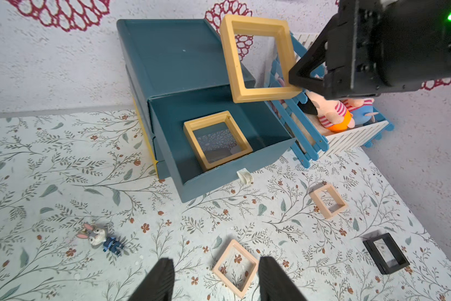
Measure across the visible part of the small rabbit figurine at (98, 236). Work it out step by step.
True size ≈ 6.7 cm
Edges: (85, 229), (119, 248)
Size in the image = √((119 - 85)² + (248 - 229)²) = 39 px
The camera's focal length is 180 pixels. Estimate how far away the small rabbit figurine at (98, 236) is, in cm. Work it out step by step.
Depth = focal length · true size / size in the image = 180 · 6.7 / 39 = 30.9 cm
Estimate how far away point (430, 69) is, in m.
0.12
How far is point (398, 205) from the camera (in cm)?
54.2
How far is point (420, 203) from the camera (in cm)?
55.0
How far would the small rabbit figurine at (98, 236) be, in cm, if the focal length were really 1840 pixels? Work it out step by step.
Depth = focal length · true size / size in the image = 1840 · 6.7 / 39 = 316.1 cm
